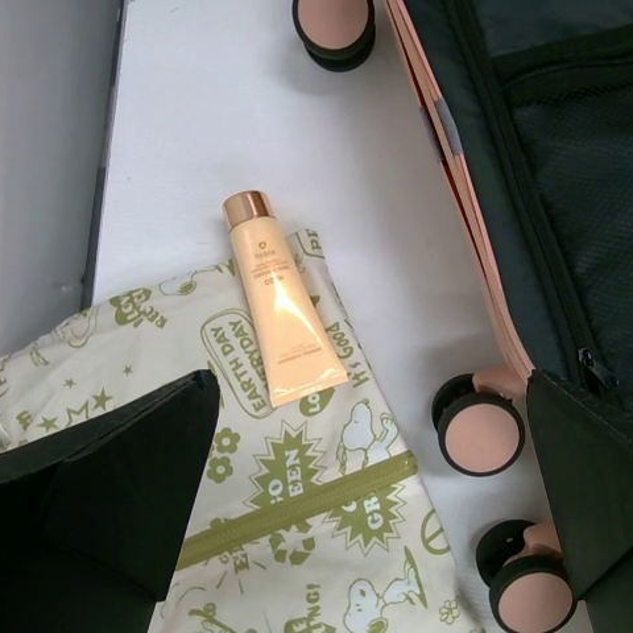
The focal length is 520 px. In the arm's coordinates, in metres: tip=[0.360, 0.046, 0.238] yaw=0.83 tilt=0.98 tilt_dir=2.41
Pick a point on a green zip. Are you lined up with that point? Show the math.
Green zip: pixel (321, 500)
Going straight down, the gripper lands at: (390, 375)
Offset right in the picture ≈ -0.045 m
Offset up in the picture ≈ -0.081 m
Picture right, in the arm's axes = (cos(yaw), sin(yaw)) = (cos(0.83), sin(0.83)) = (0.675, 0.738)
Picture up, in the arm's axes = (-sin(yaw), cos(yaw)) = (-0.738, 0.675)
Move = offset right * picture right + offset up * picture up = -0.045 * (0.675, 0.738) + (-0.081) * (-0.738, 0.675) = (0.029, -0.088) m
Target = tip + move = (0.360, 0.046) + (0.029, -0.088) = (0.389, -0.042) m
Distance to move = sqrt(0.029^2 + (-0.088)^2) = 0.093 m
Lined up (within 0.02 m)? 0.093 >= 0.02, so no
